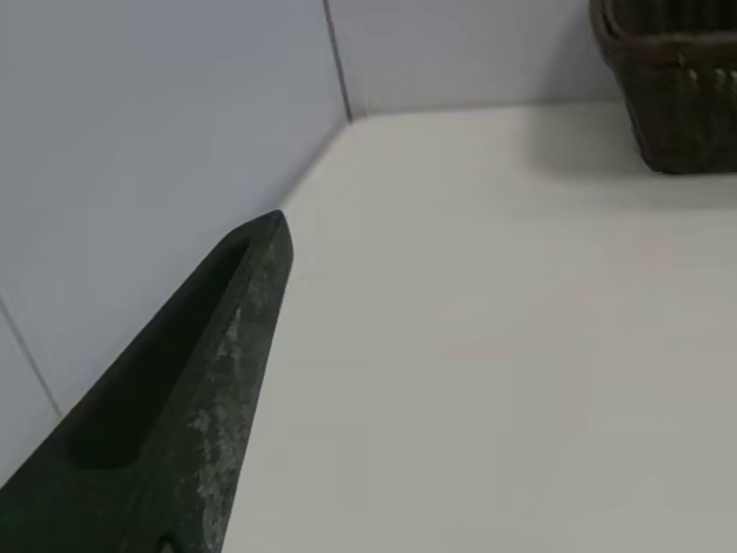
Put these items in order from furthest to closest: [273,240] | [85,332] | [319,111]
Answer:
[319,111] → [85,332] → [273,240]

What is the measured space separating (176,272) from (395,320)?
139 mm

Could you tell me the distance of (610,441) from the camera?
11.28 inches

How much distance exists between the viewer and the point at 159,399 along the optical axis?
0.089 metres

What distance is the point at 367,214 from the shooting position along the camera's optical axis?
50.9 centimetres

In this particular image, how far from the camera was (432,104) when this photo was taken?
66.4 cm

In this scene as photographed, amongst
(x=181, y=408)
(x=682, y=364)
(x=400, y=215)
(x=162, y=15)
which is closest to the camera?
(x=181, y=408)

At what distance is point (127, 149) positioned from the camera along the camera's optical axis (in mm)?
420

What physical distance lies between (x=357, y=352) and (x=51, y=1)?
0.699 feet

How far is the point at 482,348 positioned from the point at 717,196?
0.640 ft

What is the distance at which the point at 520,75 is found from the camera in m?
0.626

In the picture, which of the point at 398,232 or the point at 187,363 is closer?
the point at 187,363

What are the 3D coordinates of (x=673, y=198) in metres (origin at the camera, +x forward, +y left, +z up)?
(0.444, -0.189, 0.049)

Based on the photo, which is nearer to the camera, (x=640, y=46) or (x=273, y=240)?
(x=273, y=240)

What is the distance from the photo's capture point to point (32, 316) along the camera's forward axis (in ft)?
1.167

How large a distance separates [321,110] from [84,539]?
1.951 feet

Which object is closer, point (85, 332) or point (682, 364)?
point (682, 364)

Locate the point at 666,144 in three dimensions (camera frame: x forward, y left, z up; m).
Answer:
(0.452, -0.188, 0.084)

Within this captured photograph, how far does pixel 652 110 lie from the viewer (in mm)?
438

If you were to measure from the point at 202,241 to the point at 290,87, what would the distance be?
0.170 m

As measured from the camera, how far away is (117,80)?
413 millimetres

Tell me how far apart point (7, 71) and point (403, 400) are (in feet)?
0.713

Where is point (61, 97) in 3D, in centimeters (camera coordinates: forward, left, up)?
(37.5, 13.8, 8.2)
